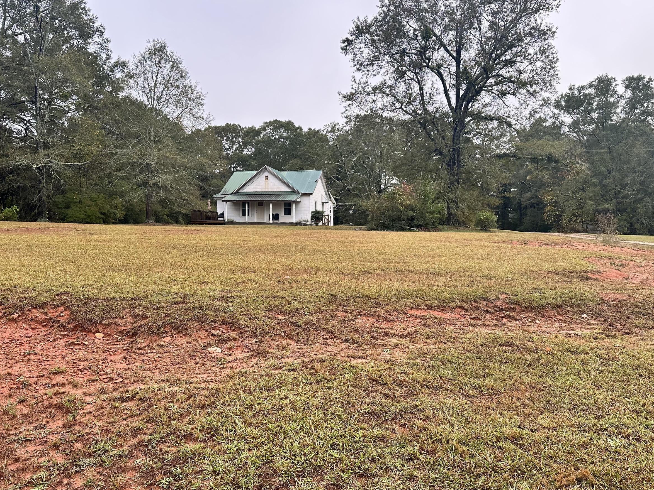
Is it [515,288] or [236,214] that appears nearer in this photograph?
[515,288]

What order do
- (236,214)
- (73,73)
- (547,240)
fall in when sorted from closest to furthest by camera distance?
(547,240) → (73,73) → (236,214)

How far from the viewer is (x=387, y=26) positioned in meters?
20.7

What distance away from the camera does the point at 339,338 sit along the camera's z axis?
312 centimetres

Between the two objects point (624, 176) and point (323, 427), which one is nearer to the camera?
point (323, 427)

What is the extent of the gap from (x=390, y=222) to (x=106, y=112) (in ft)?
68.1

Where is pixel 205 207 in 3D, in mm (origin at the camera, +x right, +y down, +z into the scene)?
(-11378, -3613, 34938)

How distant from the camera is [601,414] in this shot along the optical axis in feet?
6.26

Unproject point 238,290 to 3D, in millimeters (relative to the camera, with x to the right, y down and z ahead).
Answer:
(-1011, 527, 4301)

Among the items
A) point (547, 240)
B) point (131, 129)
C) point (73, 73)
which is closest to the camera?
point (547, 240)

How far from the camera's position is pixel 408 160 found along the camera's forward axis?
2324cm

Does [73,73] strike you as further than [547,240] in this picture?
Yes

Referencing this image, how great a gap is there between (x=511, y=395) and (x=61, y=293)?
172 inches

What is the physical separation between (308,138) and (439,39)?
87.4 ft

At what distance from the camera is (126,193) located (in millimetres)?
24766

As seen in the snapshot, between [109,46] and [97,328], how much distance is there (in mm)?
30375

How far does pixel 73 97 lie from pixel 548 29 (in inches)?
1092

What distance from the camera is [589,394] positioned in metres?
2.13

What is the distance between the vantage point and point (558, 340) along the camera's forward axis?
10.1 feet

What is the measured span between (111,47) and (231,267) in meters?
28.6

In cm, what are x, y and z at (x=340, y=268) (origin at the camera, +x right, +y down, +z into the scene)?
(25, 38, 586)

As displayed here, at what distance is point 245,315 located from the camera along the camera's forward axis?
11.5 feet

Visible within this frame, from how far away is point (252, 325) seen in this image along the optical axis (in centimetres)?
331
